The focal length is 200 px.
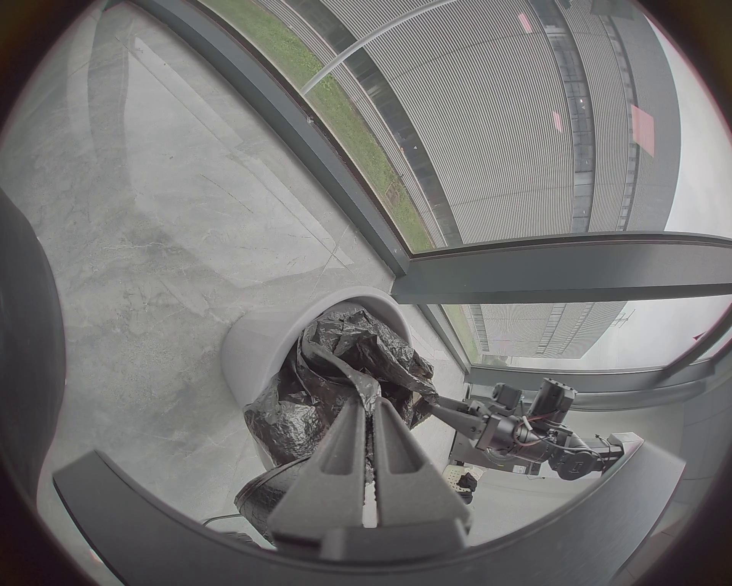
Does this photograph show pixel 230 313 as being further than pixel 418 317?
No

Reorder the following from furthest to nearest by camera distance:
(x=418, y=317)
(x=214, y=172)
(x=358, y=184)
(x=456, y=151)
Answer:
(x=418, y=317) > (x=358, y=184) > (x=456, y=151) > (x=214, y=172)

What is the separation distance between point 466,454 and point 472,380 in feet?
2.321

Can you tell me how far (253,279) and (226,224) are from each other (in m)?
0.108

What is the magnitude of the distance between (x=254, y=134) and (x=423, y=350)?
98.2 cm

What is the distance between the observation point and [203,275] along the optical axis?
10.16 inches

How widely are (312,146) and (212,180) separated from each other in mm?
220

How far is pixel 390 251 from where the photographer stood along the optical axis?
0.578m

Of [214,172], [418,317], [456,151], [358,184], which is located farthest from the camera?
[418,317]

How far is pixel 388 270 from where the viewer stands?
65.7 cm

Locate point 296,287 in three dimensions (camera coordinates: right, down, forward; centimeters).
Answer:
(-14.5, -1.3, 39.9)

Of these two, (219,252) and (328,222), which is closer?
(219,252)

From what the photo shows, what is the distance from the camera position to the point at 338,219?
1.604 feet

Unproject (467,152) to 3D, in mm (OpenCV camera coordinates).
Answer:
(228, -316, 355)

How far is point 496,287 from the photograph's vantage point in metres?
0.443

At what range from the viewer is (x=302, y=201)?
40.3 cm

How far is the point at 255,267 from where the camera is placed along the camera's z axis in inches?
12.96

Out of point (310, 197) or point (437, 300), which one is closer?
point (310, 197)

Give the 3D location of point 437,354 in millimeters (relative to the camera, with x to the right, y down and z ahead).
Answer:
(402, 340, 1041)

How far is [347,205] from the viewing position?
466 mm

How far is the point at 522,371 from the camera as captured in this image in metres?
1.390

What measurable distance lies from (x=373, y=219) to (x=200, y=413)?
56.6 cm

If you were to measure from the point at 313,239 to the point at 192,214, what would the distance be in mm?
249
